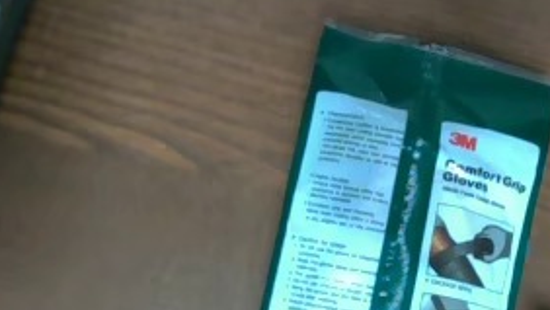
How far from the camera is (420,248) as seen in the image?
1.032 ft

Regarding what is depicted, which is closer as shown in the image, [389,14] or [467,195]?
[467,195]

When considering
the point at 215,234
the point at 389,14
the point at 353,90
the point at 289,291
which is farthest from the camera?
the point at 389,14

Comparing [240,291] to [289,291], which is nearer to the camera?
[289,291]

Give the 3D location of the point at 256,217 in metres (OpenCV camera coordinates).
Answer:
(-0.009, 0.036, 0.373)

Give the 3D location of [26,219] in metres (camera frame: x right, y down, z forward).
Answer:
(-0.134, 0.037, 0.382)

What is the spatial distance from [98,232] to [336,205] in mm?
139

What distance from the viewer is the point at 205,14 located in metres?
0.406

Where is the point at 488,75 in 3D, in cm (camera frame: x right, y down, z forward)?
(12.1, -4.6, 34.9)

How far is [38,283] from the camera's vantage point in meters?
0.373

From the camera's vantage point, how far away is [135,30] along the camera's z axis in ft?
1.331

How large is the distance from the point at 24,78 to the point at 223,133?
11.7 centimetres

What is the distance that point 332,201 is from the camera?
12.89 inches

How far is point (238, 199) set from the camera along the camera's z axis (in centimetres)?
37.6

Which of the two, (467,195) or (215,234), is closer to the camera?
(467,195)

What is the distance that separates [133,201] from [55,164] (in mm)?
48

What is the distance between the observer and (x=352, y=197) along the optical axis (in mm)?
326

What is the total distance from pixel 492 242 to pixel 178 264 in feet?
0.575

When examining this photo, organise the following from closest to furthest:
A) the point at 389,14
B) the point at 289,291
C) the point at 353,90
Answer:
the point at 289,291 → the point at 353,90 → the point at 389,14

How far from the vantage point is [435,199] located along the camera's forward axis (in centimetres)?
32.2

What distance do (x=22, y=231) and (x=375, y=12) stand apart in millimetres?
240

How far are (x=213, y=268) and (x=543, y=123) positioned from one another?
0.204 metres

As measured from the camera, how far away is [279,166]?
379 mm
